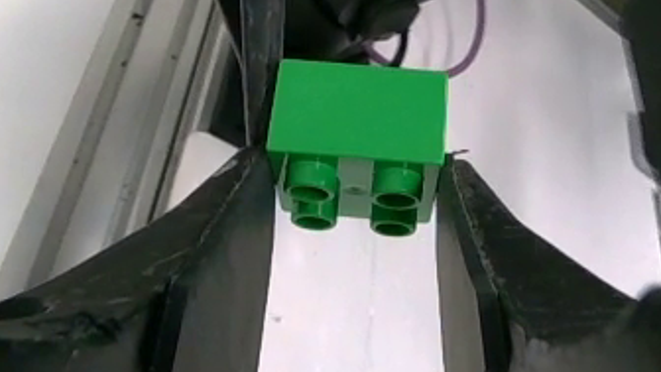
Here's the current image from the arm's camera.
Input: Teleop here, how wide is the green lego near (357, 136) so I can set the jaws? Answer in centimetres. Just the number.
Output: 3.2
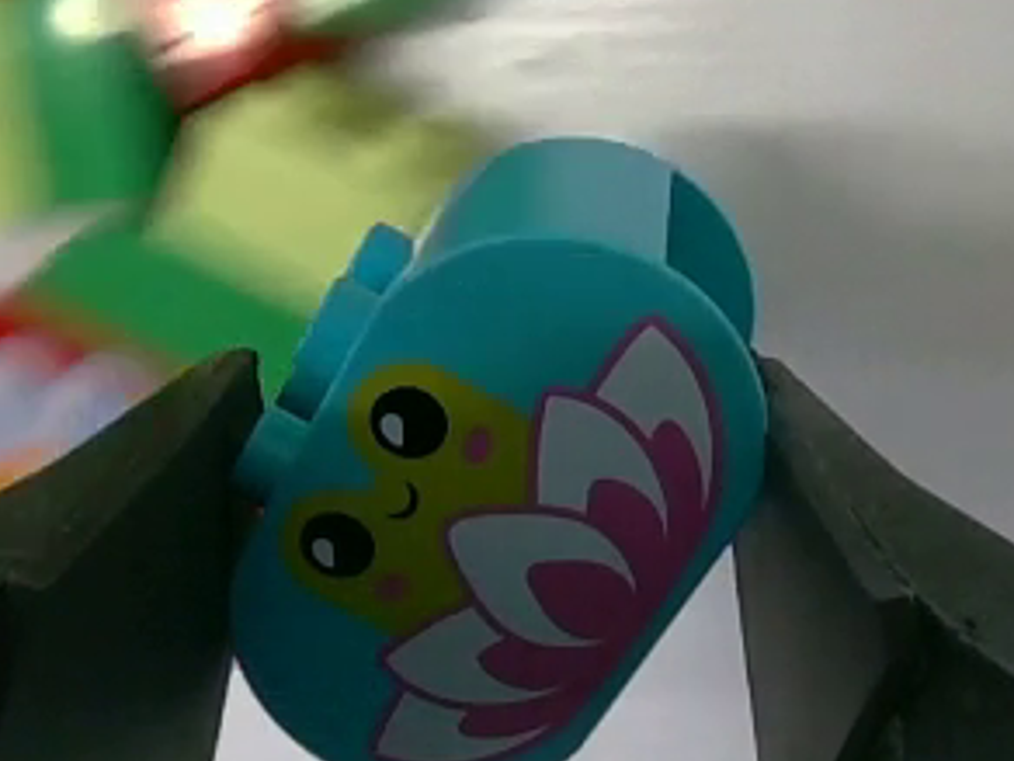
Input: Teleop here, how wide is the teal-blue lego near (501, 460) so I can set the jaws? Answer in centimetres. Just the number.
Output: 4.1
